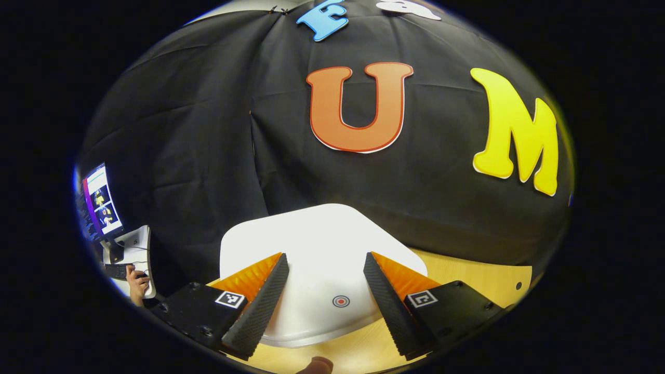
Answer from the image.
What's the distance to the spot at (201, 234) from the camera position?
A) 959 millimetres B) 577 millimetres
B)
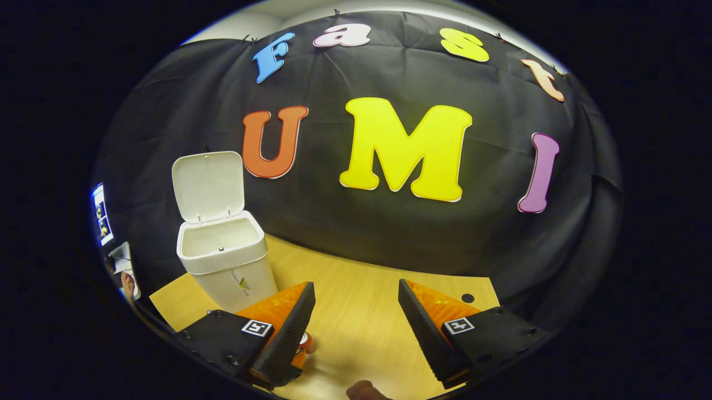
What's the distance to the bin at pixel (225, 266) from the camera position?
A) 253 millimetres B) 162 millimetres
A)
